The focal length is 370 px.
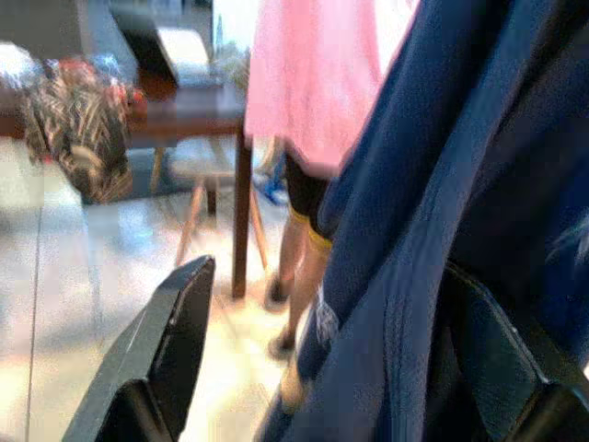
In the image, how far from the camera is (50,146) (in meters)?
0.761

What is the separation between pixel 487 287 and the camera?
81 mm

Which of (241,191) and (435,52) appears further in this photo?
(241,191)

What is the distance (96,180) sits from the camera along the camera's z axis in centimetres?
82.6

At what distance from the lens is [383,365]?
3.46 inches

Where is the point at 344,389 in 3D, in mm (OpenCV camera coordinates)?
(12, 44, 93)

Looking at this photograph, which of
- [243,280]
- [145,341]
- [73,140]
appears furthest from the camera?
[243,280]

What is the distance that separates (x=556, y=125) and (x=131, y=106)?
34.57 inches

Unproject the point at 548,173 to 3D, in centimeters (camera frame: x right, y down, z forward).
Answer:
(6.0, -1.0, 8.8)

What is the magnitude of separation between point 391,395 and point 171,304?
56mm

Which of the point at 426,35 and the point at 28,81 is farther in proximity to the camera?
the point at 28,81

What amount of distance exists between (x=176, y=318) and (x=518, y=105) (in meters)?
0.088

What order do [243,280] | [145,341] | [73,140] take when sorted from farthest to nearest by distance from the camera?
[243,280]
[73,140]
[145,341]

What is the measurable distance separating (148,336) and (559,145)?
0.100 m

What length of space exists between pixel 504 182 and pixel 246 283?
104.6 centimetres

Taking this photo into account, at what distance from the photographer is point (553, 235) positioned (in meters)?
0.091

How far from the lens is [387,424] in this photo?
0.296ft

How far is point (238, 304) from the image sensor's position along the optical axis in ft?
3.547

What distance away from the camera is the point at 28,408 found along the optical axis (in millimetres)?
869

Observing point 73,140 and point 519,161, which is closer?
point 519,161

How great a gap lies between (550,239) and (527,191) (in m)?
0.014

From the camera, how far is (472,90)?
0.080 meters

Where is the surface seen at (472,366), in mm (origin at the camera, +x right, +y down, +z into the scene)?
(40, 34, 83)
